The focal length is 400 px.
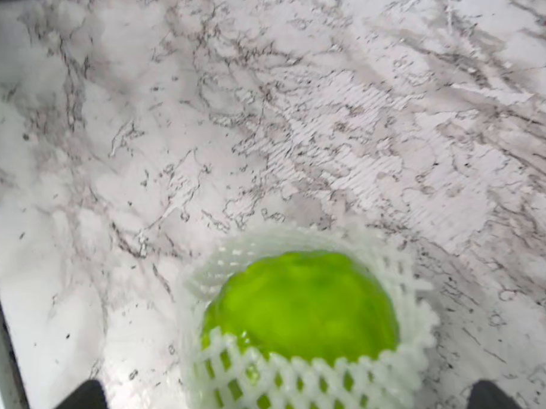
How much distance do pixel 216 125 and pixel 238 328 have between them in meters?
0.170

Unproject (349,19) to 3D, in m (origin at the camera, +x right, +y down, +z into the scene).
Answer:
(0.060, -0.135, 0.302)

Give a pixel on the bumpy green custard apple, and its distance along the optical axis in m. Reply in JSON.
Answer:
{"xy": [299, 304], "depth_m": 0.135}

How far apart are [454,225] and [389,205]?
36mm

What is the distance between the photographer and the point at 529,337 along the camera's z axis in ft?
0.616

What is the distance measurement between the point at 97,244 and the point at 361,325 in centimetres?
17.7

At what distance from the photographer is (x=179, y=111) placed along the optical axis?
0.287m

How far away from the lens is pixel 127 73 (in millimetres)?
314

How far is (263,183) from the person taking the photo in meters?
0.249

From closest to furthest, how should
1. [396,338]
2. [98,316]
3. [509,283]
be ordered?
[396,338] < [509,283] < [98,316]

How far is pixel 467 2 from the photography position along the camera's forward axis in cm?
29.1

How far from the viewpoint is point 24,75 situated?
1.089 ft

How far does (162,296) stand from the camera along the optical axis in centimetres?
22.7

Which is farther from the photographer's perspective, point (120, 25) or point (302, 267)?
point (120, 25)

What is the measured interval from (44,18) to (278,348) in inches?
14.63

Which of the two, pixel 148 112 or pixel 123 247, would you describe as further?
pixel 148 112

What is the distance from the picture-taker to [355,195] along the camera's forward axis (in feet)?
0.773

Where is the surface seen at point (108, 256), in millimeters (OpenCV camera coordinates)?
(-96, 27, 244)
